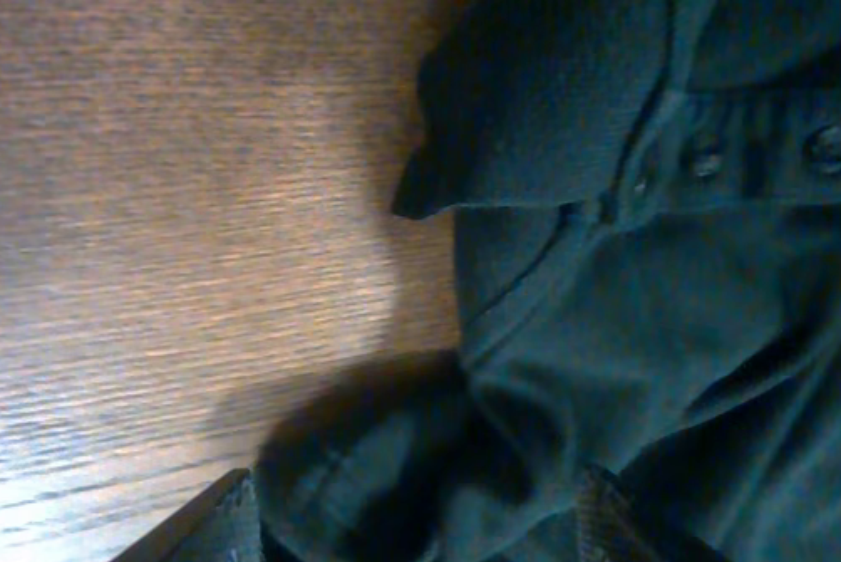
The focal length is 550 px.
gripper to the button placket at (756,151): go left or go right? right
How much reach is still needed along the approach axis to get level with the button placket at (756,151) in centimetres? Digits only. 6.9
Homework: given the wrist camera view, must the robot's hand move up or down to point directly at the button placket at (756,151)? up
